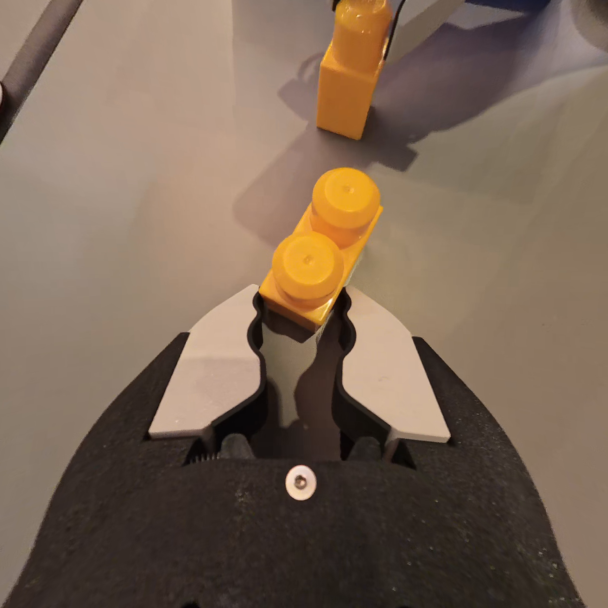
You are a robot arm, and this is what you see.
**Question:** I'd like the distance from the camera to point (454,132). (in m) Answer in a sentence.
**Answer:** Seen from the camera, point (454,132) lies at a depth of 0.172 m.

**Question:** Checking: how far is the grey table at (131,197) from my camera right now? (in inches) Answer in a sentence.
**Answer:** The z-distance from the camera to the grey table at (131,197) is 6.3 in.

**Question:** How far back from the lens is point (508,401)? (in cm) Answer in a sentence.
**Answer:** The camera is separated from point (508,401) by 13.7 cm.

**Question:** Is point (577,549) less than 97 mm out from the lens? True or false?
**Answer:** False.

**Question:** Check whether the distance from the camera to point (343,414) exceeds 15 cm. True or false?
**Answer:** False.

